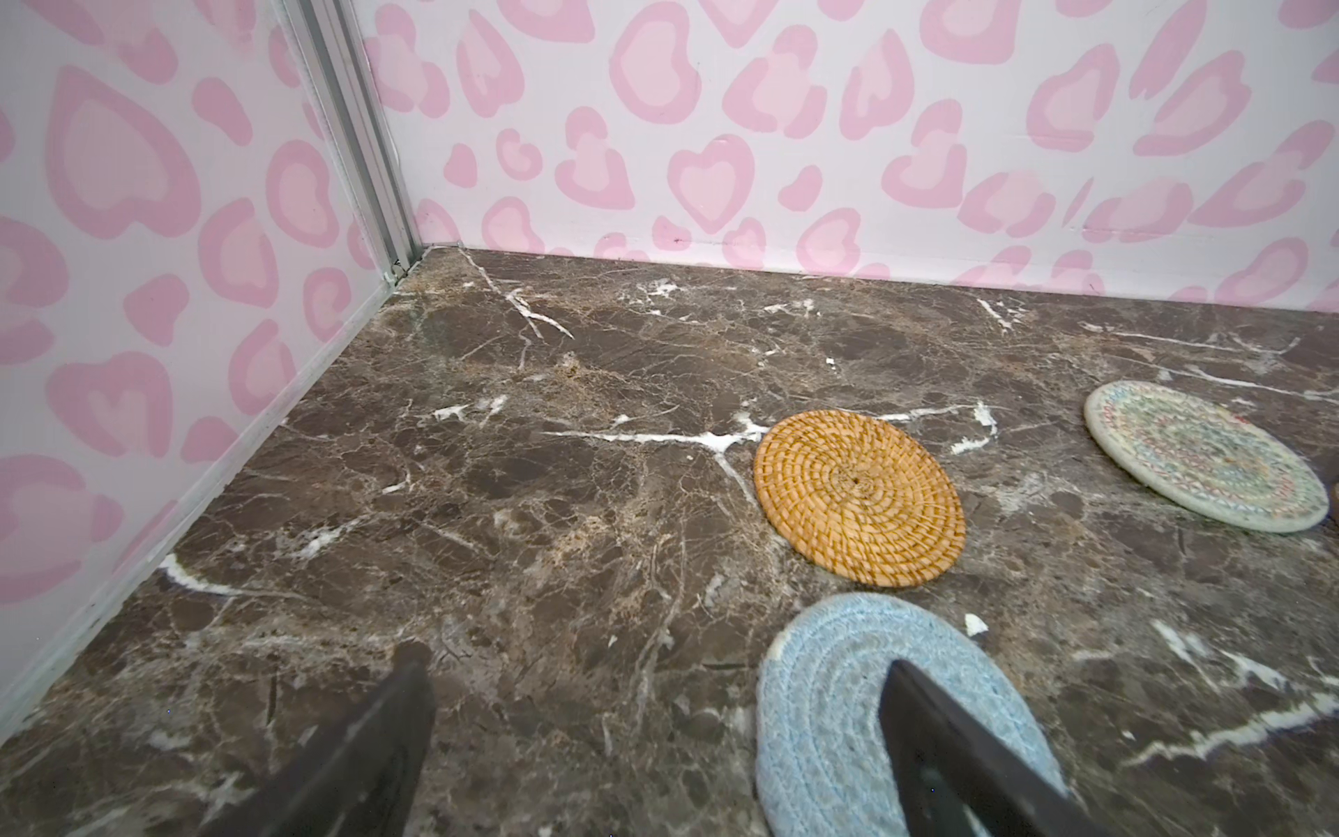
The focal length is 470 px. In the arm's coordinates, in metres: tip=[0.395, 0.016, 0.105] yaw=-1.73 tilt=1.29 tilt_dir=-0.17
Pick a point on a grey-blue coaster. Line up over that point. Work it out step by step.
Grey-blue coaster: pixel (825, 771)
Spot straight below the gripper: (639, 800)
Gap right in the image ≈ 0.065 m
Gap up in the image ≈ 0.006 m
Image right, in the arm's axes = (cos(yaw), sin(yaw)) = (cos(-1.73), sin(-1.73)) = (-0.159, -0.987)
Image up, in the arm's axes = (-sin(yaw), cos(yaw)) = (0.987, -0.159)
Move = gap right × image right + gap up × image up = 0.065 × (-0.159, -0.987) + 0.006 × (0.987, -0.159) = (-0.004, -0.065) m
Target = tip + move = (0.395, 0.016) + (-0.004, -0.065) = (0.391, -0.049) m
Length of the move = √((-0.004)² + (-0.065)²) = 0.065 m
Lined up to begin with (within 0.02 m)? 0.065 ≥ 0.02, so no
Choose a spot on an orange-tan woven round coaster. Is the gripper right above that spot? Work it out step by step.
Orange-tan woven round coaster: pixel (858, 495)
Spot straight below the gripper: (639, 800)
Gap right in the image ≈ 0.113 m
Gap up in the image ≈ 0.117 m
Image right, in the arm's axes = (cos(yaw), sin(yaw)) = (cos(-1.73), sin(-1.73)) = (-0.159, -0.987)
Image up, in the arm's axes = (-sin(yaw), cos(yaw)) = (0.987, -0.159)
Move = gap right × image right + gap up × image up = 0.113 × (-0.159, -0.987) + 0.117 × (0.987, -0.159) = (0.098, -0.130) m
Target = tip + move = (0.395, 0.016) + (0.098, -0.130) = (0.493, -0.114) m
Length of the move = √(0.098² + (-0.130)²) = 0.163 m
Lined up (within 0.02 m)? 0.163 ≥ 0.02, so no
